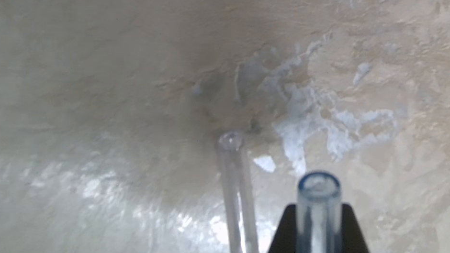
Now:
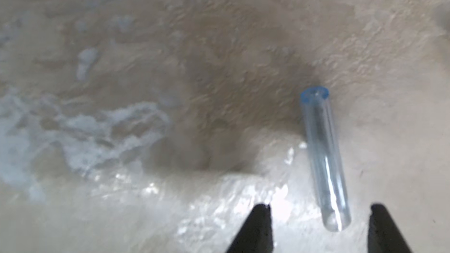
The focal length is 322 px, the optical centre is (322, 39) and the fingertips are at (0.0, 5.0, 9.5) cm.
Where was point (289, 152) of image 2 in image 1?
out of view
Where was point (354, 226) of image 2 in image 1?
out of view
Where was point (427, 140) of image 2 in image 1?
out of view
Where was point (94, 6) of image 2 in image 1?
[377, 33]
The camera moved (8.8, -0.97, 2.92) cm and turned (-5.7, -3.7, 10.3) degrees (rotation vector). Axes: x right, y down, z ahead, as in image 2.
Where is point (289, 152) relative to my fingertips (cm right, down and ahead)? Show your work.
Same point in image 1: out of view, so can't triangulate
Estimated depth ≈ 10.9 cm
Right of the camera ≈ -1.1 cm
Down from the camera ≈ 3.6 cm
Offset = (right, down, depth) − fingertips = (-1.1, 3.6, 10.9) − (0.0, 5.0, 9.5) = (-1.1, -1.4, 1.4) cm
If I closed now, would that point be between the fingertips? no
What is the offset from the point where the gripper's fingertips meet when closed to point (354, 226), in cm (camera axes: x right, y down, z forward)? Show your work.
Same point in image 1: out of view, so can't triangulate
Estimated depth ≈ 12.1 cm
Right of the camera ≈ 1.2 cm
Down from the camera ≈ 6.6 cm
Offset = (right, down, depth) − fingertips = (1.2, 6.6, 12.1) − (0.0, 5.0, 9.5) = (1.2, 1.6, 2.6) cm
If I closed now, would that point be between the fingertips? no
